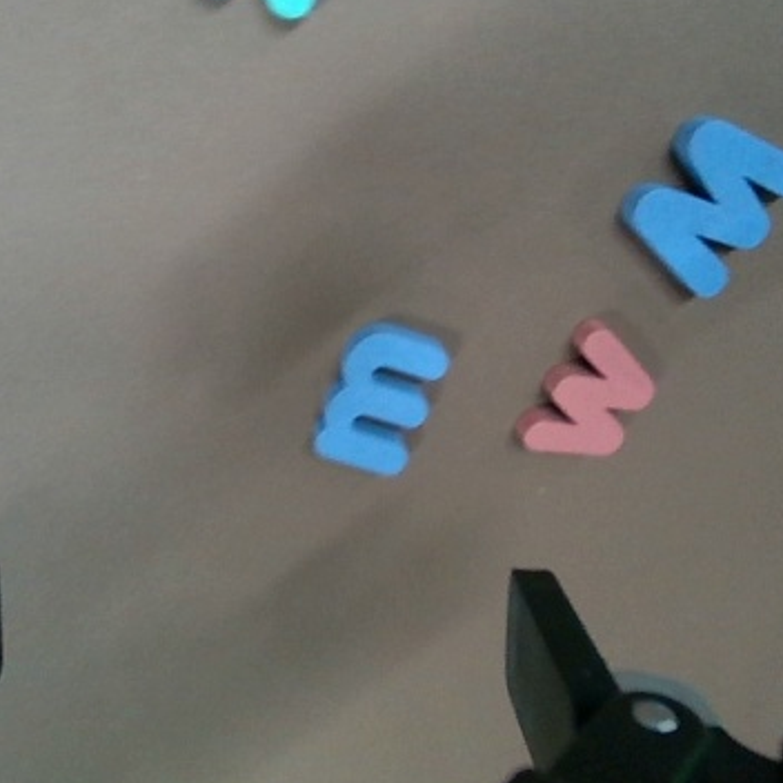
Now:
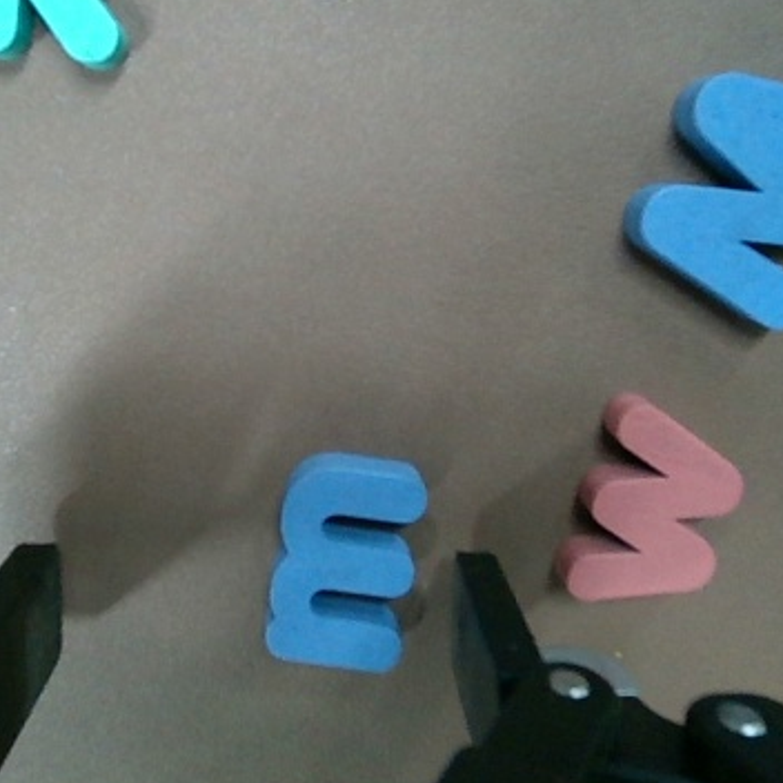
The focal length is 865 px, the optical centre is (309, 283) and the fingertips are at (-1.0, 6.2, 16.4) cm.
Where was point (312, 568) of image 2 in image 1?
[358, 399]
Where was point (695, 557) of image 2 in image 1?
[611, 434]
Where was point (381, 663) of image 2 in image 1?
[390, 469]
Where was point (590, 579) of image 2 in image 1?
[540, 437]
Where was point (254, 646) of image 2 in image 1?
[300, 440]
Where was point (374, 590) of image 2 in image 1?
[397, 421]
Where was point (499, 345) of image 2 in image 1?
[517, 271]
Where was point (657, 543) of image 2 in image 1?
[589, 421]
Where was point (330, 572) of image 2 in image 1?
[370, 404]
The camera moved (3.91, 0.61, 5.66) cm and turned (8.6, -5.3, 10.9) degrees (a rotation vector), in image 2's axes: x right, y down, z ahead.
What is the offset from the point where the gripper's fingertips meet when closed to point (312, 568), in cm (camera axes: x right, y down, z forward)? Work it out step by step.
In image 1: (358, 399)
Lens distortion: small
Without the rotation = (358, 399) rotated by (-8.6, 5.3, -10.9) degrees = (476, 516)
Shift in x = 476 − 312 = 164 px
Pixels from centre = 476 − 309 = 167 px
Depth = (focal length × move right − pixels from centre × move ahead) ÷ shift = (865 × 3.91 − 167 × 5.66) ÷ 164 = (3382.15 − 945.22) ÷ 164 = 2436.93 ÷ 164 = 14.9 cm
Right of the camera = (x − centre x) × depth ÷ focal length = (312 − 309) × 14.9 ÷ 865 = 0.1 cm
Down from the camera = (y − centre y) × depth ÷ focal length = (568 − 283) × 14.9 ÷ 865 = 4.9 cm
From the fingertips = (right, down, depth) − fingertips = (0.1, 4.9, 14.9) − (-1.0, 6.2, 16.4) = (1.1, -1.3, -1.5) cm
If I closed now, would that point be between the fingertips? maybe
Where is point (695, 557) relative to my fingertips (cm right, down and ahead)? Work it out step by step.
In image 1: (611, 434)
Lens distortion: small
Without the rotation = (611, 434) rotated by (-8.6, 5.3, -10.9) degrees = (754, 507)
Shift in x = 754 − 695 = 59 px
Pixels from centre = 754 − 309 = 445 px
Depth = (focal length × move right − pixels from centre × move ahead) ÷ shift = (865 × 3.91 − 445 × 5.66) ÷ 59 = (3382.15 − 2518.7) ÷ 59 = 863.45 ÷ 59 = 14.6 cm
Right of the camera = (x − centre x) × depth ÷ focal length = (695 − 309) × 14.6 ÷ 865 = 6.5 cm
Down from the camera = (y − centre y) × depth ÷ focal length = (557 − 283) × 14.6 ÷ 865 = 4.6 cm
From the fingertips = (right, down, depth) − fingertips = (6.5, 4.6, 14.6) − (-1.0, 6.2, 16.4) = (7.5, -1.6, -1.8) cm
If I closed now, would that point be between the fingertips? no
